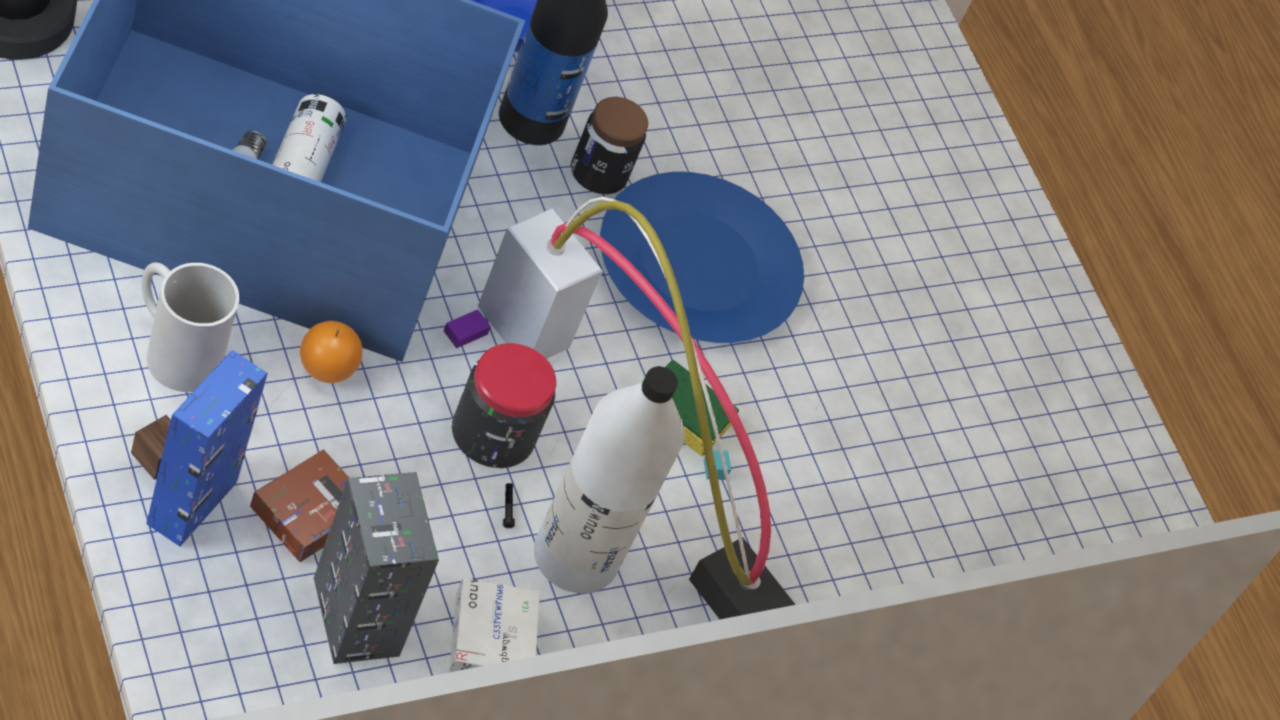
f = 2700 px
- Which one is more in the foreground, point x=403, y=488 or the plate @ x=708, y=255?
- point x=403, y=488
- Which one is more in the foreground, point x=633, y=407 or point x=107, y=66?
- point x=633, y=407
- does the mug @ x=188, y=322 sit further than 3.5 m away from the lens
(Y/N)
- N
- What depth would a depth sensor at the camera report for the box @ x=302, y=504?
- 2.59 m
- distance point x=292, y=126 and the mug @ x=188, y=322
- 0.34 m
